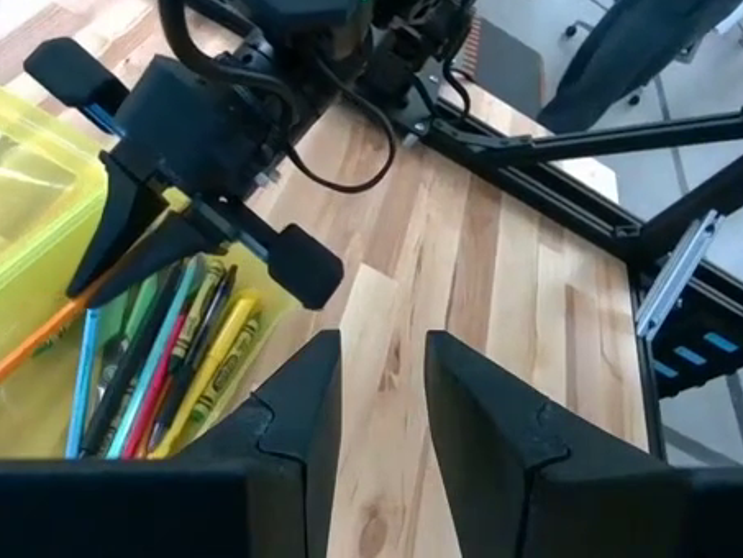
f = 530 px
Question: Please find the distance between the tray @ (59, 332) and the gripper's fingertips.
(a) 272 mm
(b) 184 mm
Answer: (a) 272 mm

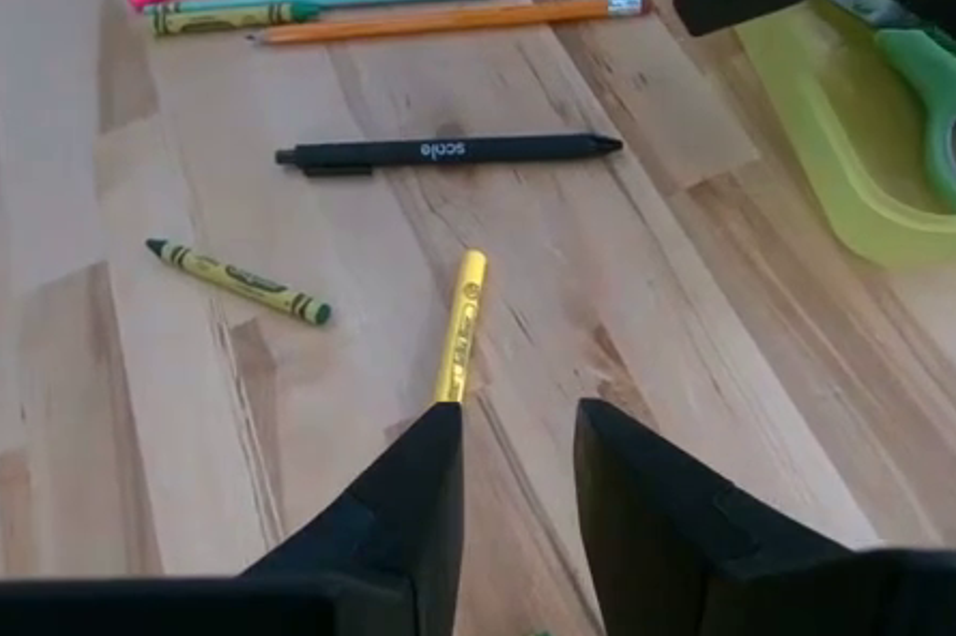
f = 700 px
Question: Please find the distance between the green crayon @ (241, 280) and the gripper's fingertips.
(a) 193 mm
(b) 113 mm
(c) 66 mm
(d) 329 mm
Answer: (a) 193 mm

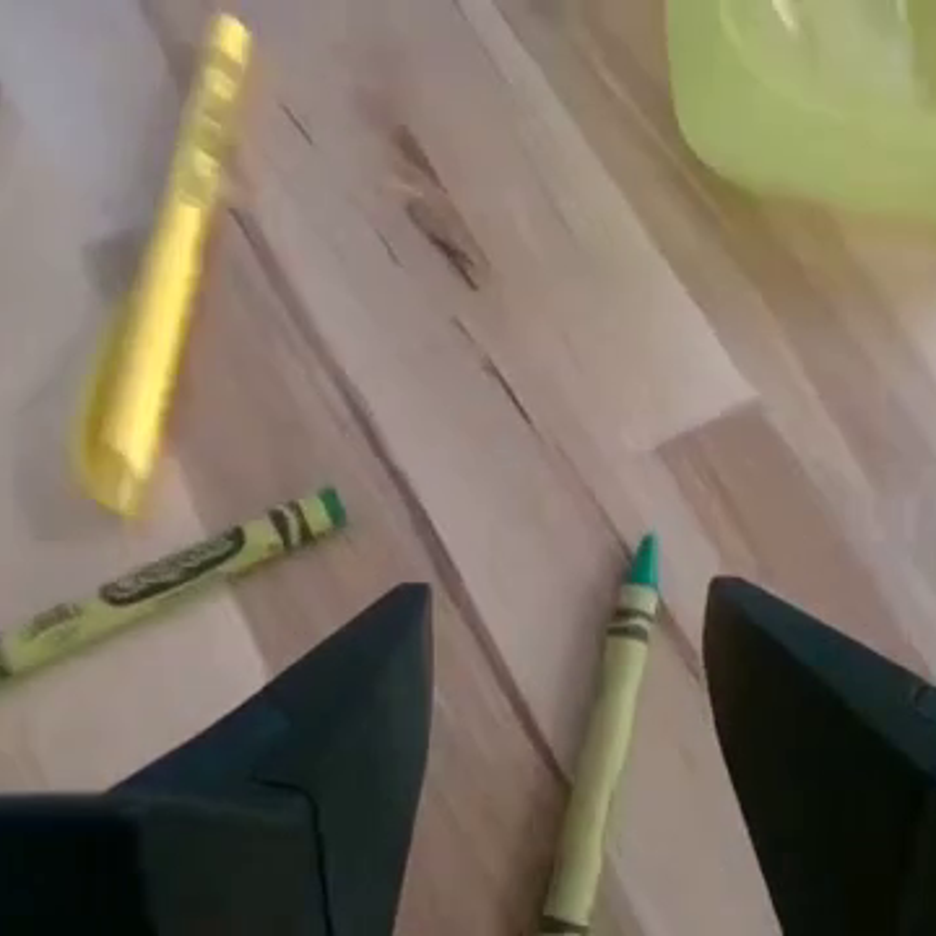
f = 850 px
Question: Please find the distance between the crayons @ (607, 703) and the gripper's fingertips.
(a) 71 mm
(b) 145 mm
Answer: (a) 71 mm

